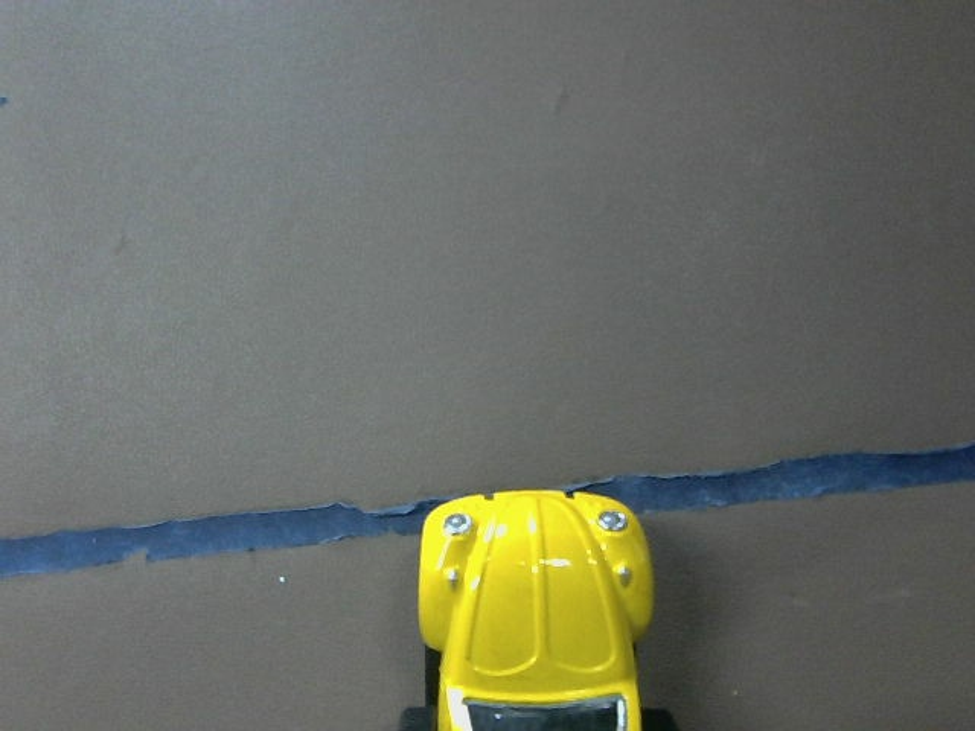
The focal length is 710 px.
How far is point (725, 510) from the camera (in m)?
0.172
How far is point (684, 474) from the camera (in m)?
0.174
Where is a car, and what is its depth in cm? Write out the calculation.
Position in the image: (537, 617)
Edge pixels: (418, 609), (652, 609)
Span in the image = 652 - 418 = 234 px
True span ≈ 4.6 cm
Depth = focal length · true span / span in the image = 710 · 4.6 / 234 = 14.0 cm
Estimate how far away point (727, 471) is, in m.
0.173
